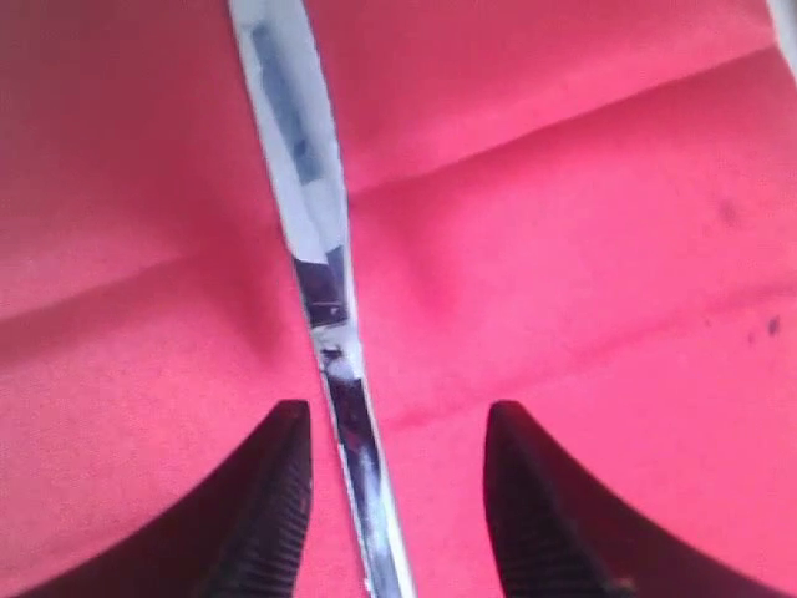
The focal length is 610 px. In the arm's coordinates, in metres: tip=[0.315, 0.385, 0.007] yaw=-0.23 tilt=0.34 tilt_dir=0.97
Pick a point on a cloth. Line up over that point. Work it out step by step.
Cloth: at (568, 167)
Going straight down, the gripper lands at: (389, 417)
Error right in the image: about 0.043 m
Error up in the image: about 0.059 m
Image right, in the arm's axes = (cos(yaw), sin(yaw)) = (cos(-0.23), sin(-0.23)) = (0.974, -0.228)
Image up, in the arm's axes = (-sin(yaw), cos(yaw)) = (0.228, 0.974)
Move = error right * image right + error up * image up = 0.043 * (0.974, -0.228) + 0.059 * (0.228, 0.974) = (0.055, 0.048) m
New position = tip + move = (0.315, 0.385) + (0.055, 0.048) = (0.370, 0.433) m
Distance to move = sqrt(0.055^2 + 0.048^2) = 0.073 m
Lined up before the move (within 0.02 m)? 0.073 >= 0.02, so no
